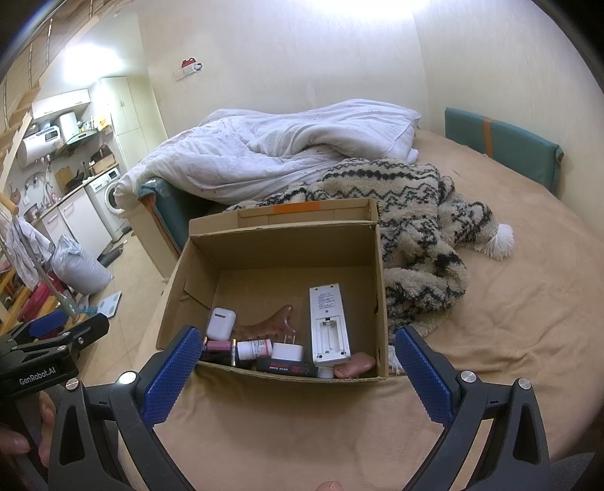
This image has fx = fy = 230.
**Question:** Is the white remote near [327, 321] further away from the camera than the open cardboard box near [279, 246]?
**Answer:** no

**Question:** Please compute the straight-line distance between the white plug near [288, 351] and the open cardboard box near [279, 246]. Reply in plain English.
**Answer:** About 0.151 m apart.

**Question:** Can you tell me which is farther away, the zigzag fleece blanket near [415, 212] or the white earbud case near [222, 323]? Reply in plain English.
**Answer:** The zigzag fleece blanket, I'd say.

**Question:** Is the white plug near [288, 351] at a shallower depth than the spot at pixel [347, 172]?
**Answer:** yes

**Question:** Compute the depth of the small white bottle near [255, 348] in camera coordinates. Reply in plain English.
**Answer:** The depth is 0.301 m.

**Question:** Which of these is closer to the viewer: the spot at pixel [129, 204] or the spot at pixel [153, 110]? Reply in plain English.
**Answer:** The spot at pixel [129, 204] is the nearer one.

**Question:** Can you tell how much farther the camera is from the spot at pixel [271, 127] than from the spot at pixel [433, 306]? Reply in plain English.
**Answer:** 0.763 m behind.

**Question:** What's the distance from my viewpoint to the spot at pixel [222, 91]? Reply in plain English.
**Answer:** Roughly 1.296 m.

